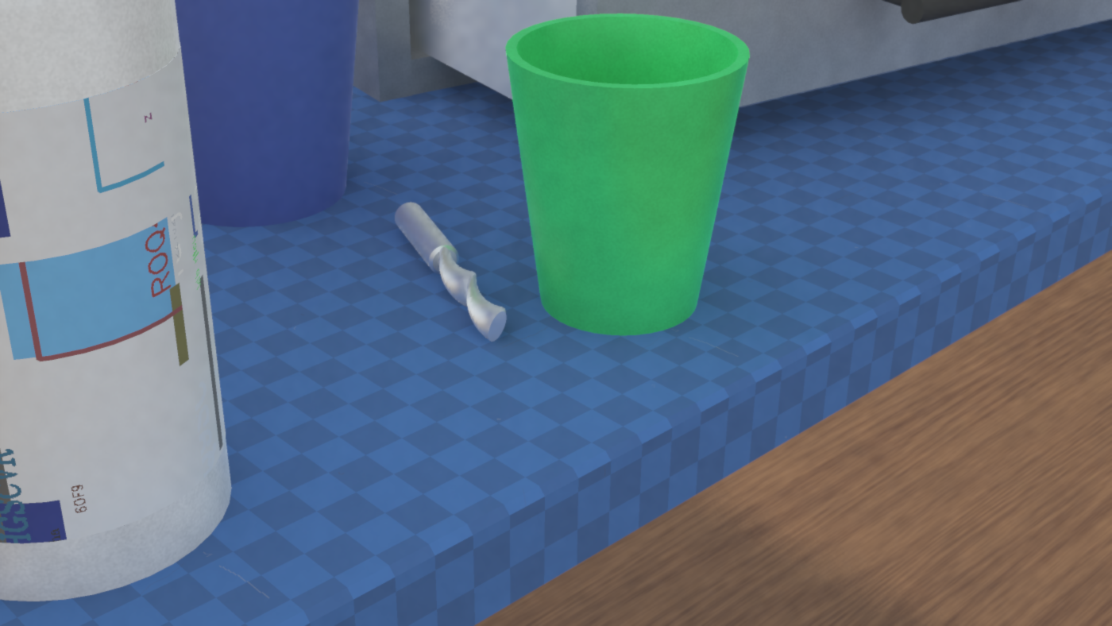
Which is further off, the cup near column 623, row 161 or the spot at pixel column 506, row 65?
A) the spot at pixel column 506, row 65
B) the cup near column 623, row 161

A

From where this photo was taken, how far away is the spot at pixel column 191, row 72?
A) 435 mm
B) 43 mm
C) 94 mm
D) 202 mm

A

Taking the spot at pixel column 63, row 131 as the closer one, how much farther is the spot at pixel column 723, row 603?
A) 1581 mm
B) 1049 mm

B

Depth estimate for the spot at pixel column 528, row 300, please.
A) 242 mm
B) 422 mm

B

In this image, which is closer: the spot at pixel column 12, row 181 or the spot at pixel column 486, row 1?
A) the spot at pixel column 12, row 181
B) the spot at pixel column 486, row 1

A

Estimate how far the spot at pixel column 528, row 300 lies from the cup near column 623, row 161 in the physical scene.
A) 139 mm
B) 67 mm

B

